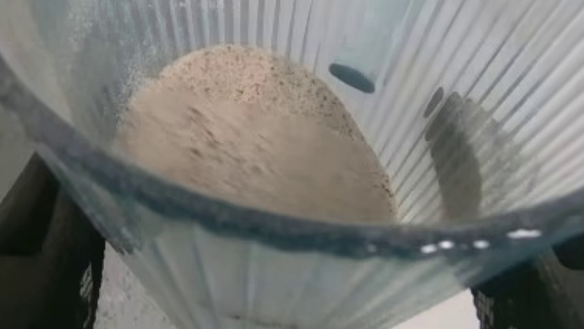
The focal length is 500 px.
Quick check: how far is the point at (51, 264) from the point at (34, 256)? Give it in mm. 4
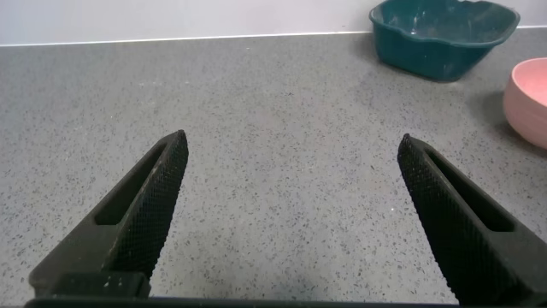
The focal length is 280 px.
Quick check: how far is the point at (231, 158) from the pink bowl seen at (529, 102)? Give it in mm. 351
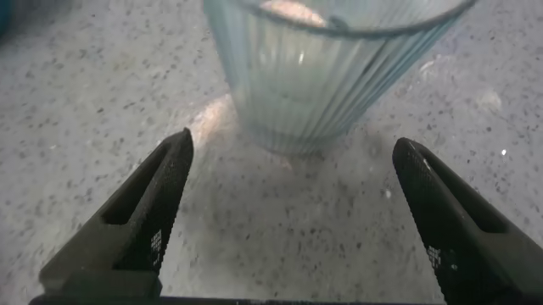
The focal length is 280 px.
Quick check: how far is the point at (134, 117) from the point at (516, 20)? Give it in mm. 278
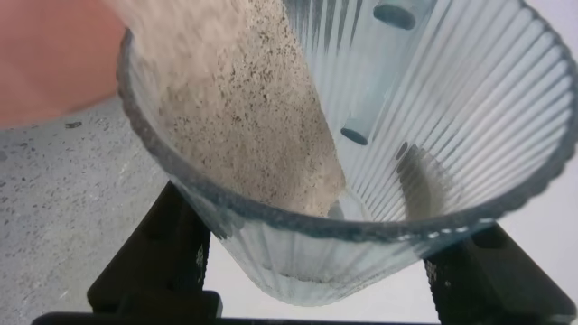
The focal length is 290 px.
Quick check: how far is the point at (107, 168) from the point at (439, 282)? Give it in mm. 243
